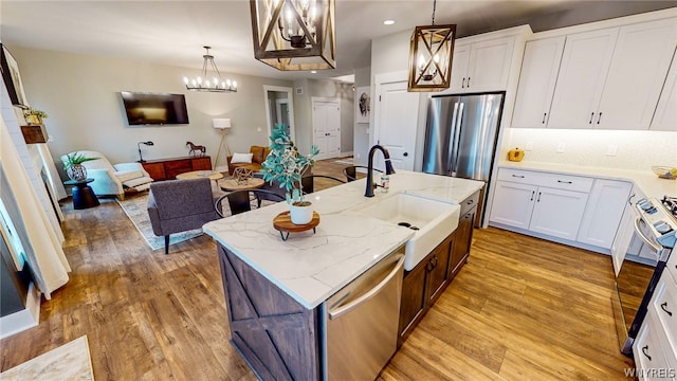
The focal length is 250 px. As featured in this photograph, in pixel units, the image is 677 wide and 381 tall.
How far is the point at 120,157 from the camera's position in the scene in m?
5.38

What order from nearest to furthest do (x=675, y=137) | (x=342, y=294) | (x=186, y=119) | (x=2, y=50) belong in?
(x=342, y=294), (x=675, y=137), (x=2, y=50), (x=186, y=119)

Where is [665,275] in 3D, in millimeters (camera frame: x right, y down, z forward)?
(1769, 460, 1342)

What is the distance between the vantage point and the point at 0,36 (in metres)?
3.62

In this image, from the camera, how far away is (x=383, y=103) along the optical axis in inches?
157

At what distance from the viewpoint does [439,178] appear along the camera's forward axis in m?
2.49

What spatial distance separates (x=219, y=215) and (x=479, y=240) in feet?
9.63

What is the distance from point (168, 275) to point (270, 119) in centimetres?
652

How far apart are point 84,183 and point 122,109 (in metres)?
2.08

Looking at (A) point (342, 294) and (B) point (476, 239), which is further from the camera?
(B) point (476, 239)

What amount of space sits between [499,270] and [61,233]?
5005mm

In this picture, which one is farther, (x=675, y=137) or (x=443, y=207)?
(x=675, y=137)

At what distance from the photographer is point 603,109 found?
8.55ft

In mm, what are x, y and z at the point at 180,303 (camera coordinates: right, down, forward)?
(-1311, 934, 2059)

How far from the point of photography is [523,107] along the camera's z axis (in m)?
3.03

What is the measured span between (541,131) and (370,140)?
2321mm

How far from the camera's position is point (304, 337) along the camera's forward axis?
100 cm

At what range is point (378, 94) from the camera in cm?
402

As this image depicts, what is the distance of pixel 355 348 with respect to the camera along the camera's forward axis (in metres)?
1.17

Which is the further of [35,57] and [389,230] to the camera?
[35,57]

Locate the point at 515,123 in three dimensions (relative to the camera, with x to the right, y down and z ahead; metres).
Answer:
(2.21, -0.84, 3.10)

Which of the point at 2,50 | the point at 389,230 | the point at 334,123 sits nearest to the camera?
the point at 389,230

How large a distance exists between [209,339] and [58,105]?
5755 mm
